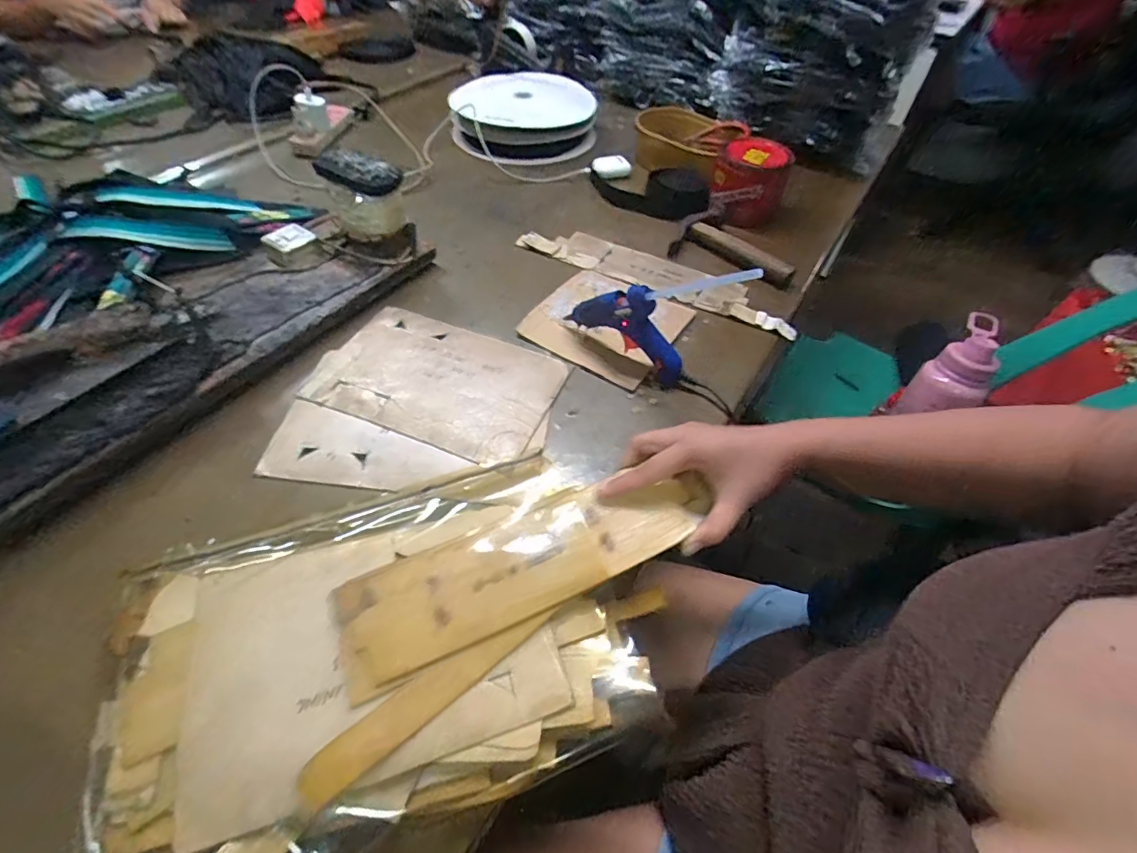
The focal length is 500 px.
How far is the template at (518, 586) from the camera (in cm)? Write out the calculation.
Opposite edges: (340, 657), (697, 481)
Actual size ≈ 29.3 cm
Apparent size = √((697 − 340)² + (657 − 481)²) = 398 px
Depth = focal length × actual size ÷ apparent size = 500 × 29.3 ÷ 398 = 36.8 cm
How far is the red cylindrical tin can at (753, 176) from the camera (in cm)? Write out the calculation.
Opposite edges: (752, 135), (752, 228)
Actual size ≈ 13.6 cm
Apparent size = 228 − 135 = 93 px
Depth = focal length × actual size ÷ apparent size = 500 × 13.6 ÷ 93 = 73.1 cm
